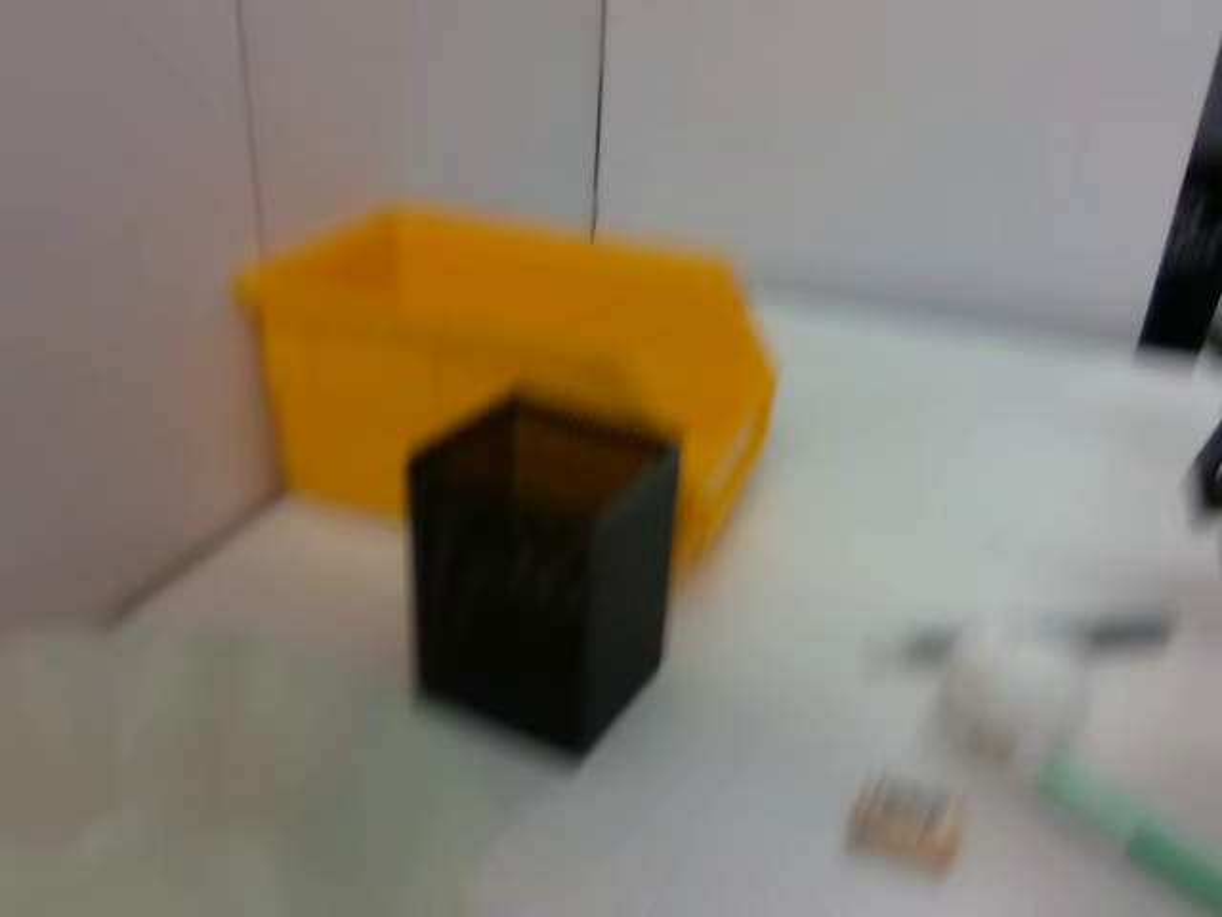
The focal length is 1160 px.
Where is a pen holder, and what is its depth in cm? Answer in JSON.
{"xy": [545, 575], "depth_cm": 37.0}
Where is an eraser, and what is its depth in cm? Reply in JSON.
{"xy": [907, 820], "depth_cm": 39.5}
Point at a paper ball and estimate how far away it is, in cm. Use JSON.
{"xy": [1012, 698], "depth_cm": 44.3}
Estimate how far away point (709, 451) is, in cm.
59.1
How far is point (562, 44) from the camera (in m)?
0.80
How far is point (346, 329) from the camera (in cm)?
49.0
